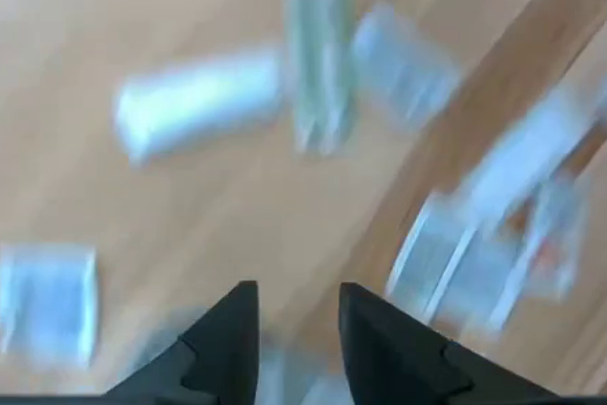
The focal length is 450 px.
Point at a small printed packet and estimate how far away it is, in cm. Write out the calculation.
Pixel: (44, 321)
Edges: (44, 245), (44, 365)
Size in pixels = 365 - 245 = 120 px
Physical size: about 6.1 cm
Depth = focal length * physical size / size in pixels = 450 * 6.1 / 120 = 22.9 cm
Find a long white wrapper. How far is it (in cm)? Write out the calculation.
Pixel: (185, 102)
Edges: (116, 128), (281, 71)
Size in pixels = sqrt((281 - 116)^2 + (128 - 71)^2) = 175 px
Physical size: about 9.3 cm
Depth = focal length * physical size / size in pixels = 450 * 9.3 / 175 = 23.9 cm
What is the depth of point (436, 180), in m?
0.25
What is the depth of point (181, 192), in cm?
23.7
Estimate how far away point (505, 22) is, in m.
0.26
